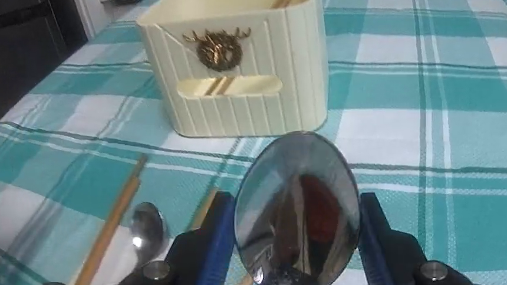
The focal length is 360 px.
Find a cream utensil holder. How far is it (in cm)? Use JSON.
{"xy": [219, 20], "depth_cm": 27.2}
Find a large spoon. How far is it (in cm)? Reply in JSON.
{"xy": [298, 196], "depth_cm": 10.4}
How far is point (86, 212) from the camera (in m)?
0.278
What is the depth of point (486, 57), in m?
0.403
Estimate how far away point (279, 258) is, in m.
0.096
